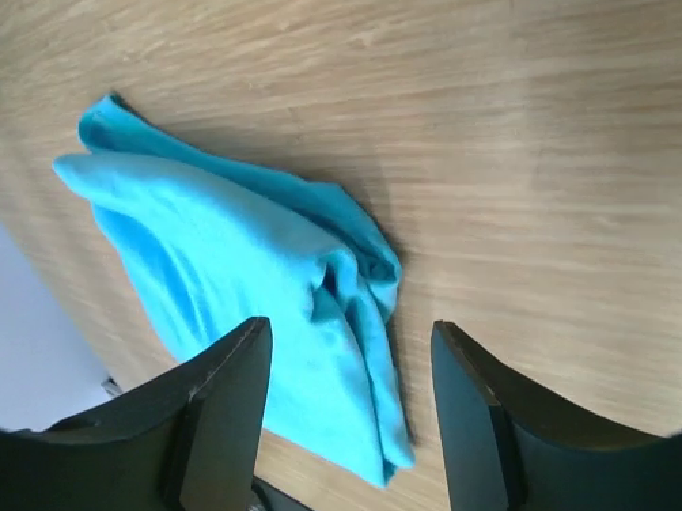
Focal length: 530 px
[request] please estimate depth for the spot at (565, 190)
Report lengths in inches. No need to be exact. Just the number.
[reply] 7
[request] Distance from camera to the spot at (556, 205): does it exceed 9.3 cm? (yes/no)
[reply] yes
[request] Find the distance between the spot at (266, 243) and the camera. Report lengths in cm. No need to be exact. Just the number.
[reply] 21
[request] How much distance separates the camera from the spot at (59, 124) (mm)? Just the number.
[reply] 392
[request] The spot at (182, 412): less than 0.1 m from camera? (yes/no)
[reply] yes
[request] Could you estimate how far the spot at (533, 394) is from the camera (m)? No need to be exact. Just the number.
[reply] 0.09
